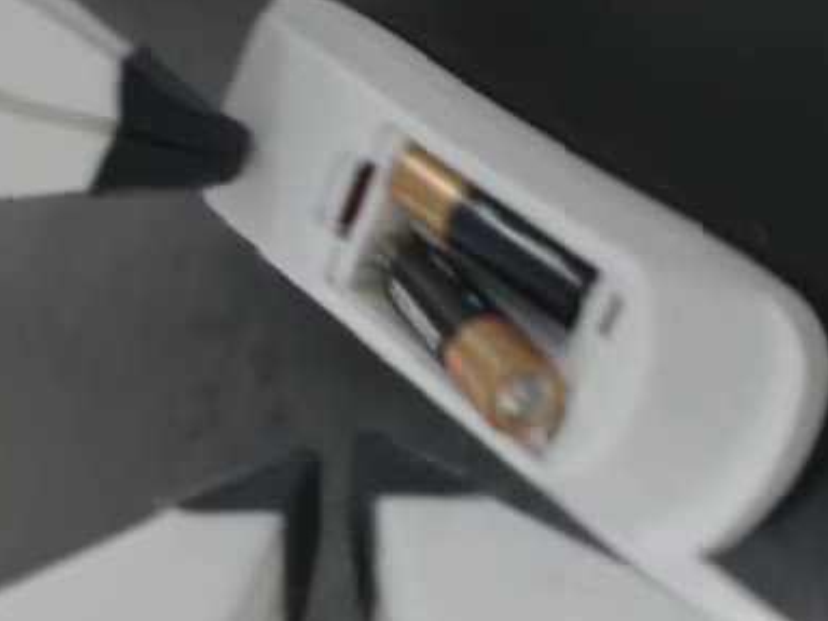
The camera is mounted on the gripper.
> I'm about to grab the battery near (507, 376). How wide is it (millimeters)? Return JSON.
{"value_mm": 12}
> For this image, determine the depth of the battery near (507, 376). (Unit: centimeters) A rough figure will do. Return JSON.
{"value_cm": 22}
